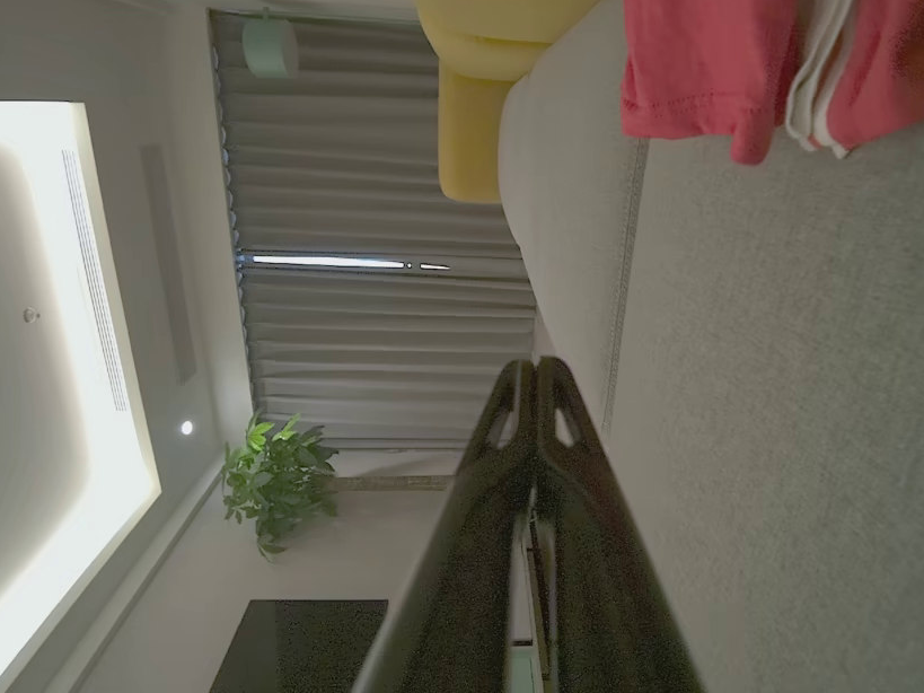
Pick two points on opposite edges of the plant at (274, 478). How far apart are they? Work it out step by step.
True size ≈ 72.8 cm
Edges: (227, 511), (322, 445)
Size in pixels = sqrt((322 - 227)^2 + (511 - 445)^2) = 116 px
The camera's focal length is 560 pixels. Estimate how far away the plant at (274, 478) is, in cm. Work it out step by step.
Depth = focal length * true size / size in pixels = 560 * 72.8 / 116 = 351.4 cm
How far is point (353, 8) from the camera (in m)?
2.89
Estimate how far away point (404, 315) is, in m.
3.94
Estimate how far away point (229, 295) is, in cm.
375.4
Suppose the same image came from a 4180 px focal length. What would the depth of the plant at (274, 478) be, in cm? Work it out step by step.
Depth = focal length * true size / size in pixels = 4180 * 72.8 / 116 = 2623.3 cm
